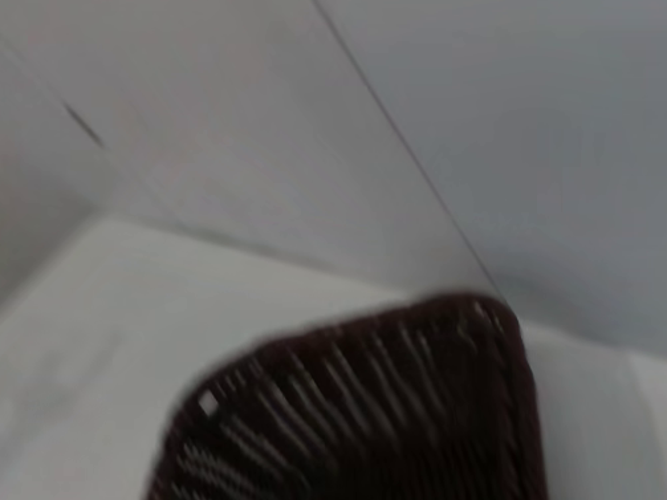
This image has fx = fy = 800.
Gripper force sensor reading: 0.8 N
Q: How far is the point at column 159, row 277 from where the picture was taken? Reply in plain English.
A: Relative to the camera, the point at column 159, row 277 sits at a depth of 80.4 cm.
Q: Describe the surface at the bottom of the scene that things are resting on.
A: It is a smooth, pale, whitish surface that meets upright pale panels.
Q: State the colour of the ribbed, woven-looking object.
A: It is a very dark brown.
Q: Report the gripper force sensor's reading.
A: The gripper force sensor reads 0.8 N.
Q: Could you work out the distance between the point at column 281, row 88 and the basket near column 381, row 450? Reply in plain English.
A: The point at column 281, row 88 and the basket near column 381, row 450 are 22.4 cm apart.
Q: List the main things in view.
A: A woven-looking basket, a flat surface, upright panels
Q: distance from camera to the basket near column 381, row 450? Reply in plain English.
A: The depth at the basket near column 381, row 450 is 48.9 cm.
